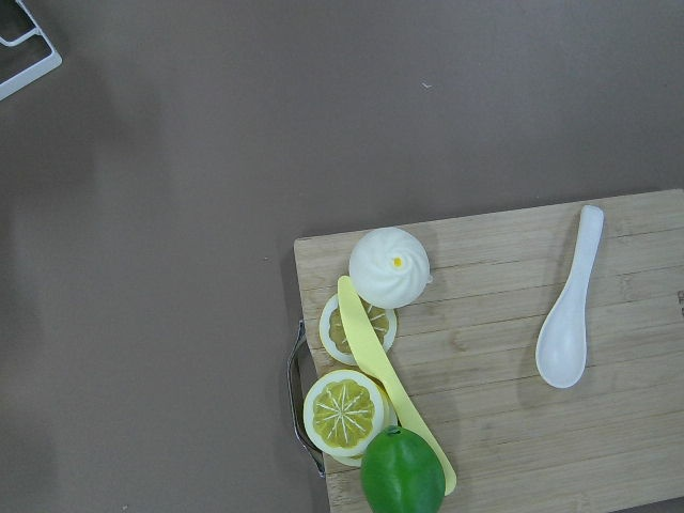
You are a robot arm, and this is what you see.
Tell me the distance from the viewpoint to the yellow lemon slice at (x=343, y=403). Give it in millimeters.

I'd say 347 mm.

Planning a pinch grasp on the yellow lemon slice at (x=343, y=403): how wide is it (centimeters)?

I'd put it at 5.6 cm.

